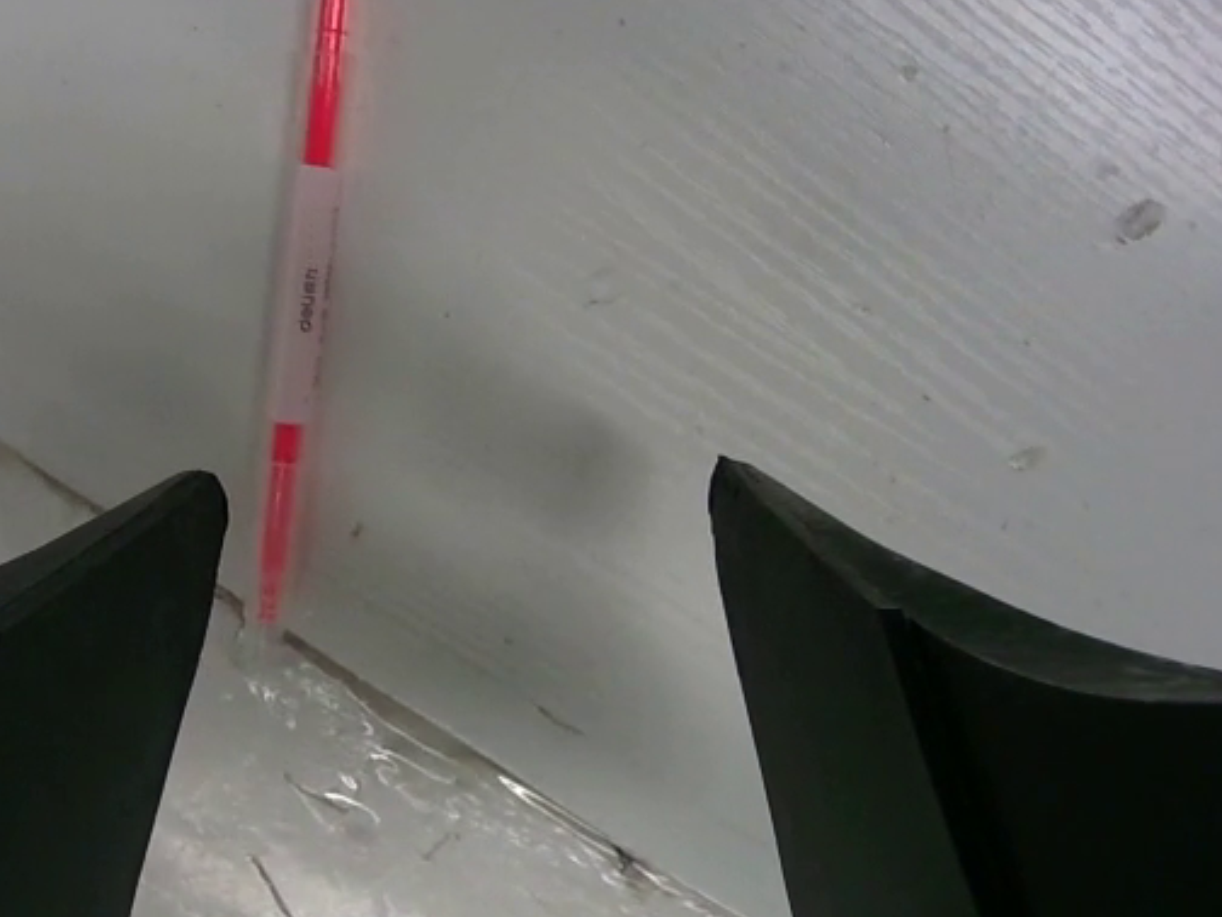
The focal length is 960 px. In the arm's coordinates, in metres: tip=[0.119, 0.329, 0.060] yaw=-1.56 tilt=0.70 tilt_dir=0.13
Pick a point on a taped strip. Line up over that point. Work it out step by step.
Taped strip: at (326, 818)
Where the gripper would land: (491, 428)
Error right in the picture ≈ -0.039 m
Error up in the picture ≈ -0.090 m
Picture right, in the arm's axes = (cos(yaw), sin(yaw)) = (cos(-1.56), sin(-1.56)) = (0.011, -1.000)
Picture up, in the arm's axes = (-sin(yaw), cos(yaw)) = (1.000, 0.011)
Move = error right * picture right + error up * picture up = -0.039 * (0.011, -1.000) + (-0.090) * (1.000, 0.011) = (-0.090, 0.038) m
Target = tip + move = (0.119, 0.329) + (-0.090, 0.038) = (0.029, 0.367) m
Length of the move = sqrt((-0.090)^2 + 0.038^2) = 0.098 m
Already lined up (within 0.02 m)? 0.098 >= 0.02, so no
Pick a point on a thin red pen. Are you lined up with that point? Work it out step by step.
Thin red pen: at (306, 260)
Where the gripper would land: (491, 428)
Error right in the picture ≈ -0.035 m
Error up in the picture ≈ 0.032 m
Picture right, in the arm's axes = (cos(yaw), sin(yaw)) = (cos(-1.56), sin(-1.56)) = (0.011, -1.000)
Picture up, in the arm's axes = (-sin(yaw), cos(yaw)) = (1.000, 0.011)
Move = error right * picture right + error up * picture up = -0.035 * (0.011, -1.000) + 0.032 * (1.000, 0.011) = (0.032, 0.035) m
Target = tip + move = (0.119, 0.329) + (0.032, 0.035) = (0.151, 0.364) m
Length of the move = sqrt(0.032^2 + 0.035^2) = 0.047 m
Lined up (within 0.02 m)? 0.047 >= 0.02, so no
